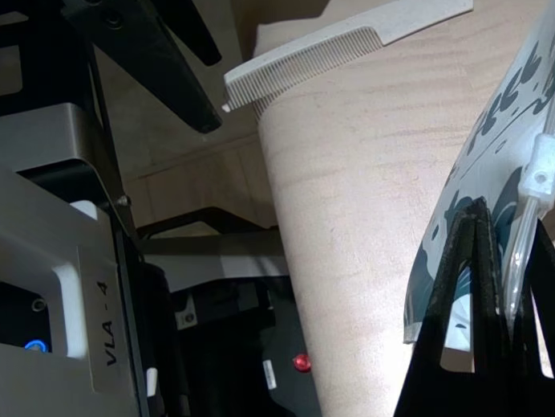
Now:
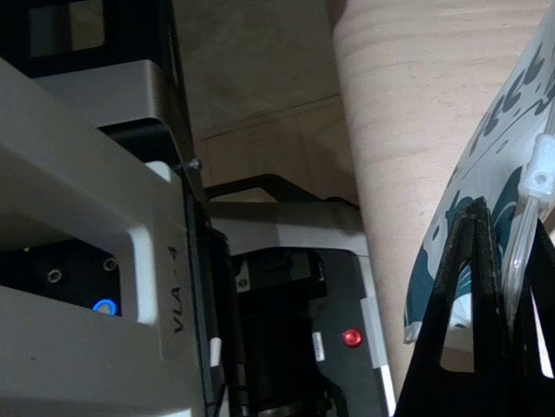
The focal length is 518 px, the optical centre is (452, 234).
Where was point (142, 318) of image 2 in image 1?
[71, 353]
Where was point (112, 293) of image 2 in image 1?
[42, 334]
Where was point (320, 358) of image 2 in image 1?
[272, 386]
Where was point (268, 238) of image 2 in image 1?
[212, 270]
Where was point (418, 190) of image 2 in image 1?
[328, 208]
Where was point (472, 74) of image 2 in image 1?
[374, 100]
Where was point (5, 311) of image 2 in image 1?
out of view
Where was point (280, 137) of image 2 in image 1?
[221, 170]
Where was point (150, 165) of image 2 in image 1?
[75, 205]
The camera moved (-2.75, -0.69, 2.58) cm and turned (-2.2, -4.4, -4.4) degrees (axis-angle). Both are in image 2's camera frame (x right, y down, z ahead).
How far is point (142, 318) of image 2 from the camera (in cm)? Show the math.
Same point in image 1: (71, 353)
Lens distortion: too large to triangulate
Depth by eye ≈ 30.6 cm
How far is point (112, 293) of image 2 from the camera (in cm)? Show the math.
Same point in image 1: (42, 334)
Lens distortion: too large to triangulate
Depth by eye ≈ 36.5 cm
